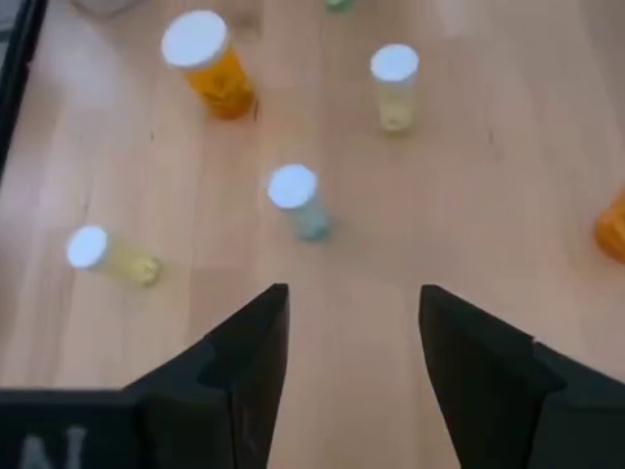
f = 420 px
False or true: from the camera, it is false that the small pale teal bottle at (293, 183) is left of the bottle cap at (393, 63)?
false
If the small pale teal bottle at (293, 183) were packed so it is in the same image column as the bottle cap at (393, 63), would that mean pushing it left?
no
